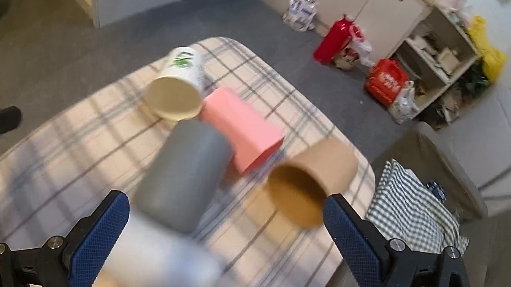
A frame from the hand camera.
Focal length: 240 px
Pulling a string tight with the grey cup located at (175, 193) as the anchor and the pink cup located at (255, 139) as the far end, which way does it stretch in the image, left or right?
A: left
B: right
B
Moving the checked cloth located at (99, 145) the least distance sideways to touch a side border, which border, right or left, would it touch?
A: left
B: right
A
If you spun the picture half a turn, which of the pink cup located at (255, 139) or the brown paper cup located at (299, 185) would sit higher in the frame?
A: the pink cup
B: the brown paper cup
B
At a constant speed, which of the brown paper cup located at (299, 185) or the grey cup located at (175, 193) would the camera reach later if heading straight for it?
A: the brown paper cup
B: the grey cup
A
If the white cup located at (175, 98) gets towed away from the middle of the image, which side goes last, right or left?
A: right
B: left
A
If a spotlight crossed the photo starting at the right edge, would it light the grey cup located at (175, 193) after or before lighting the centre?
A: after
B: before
A
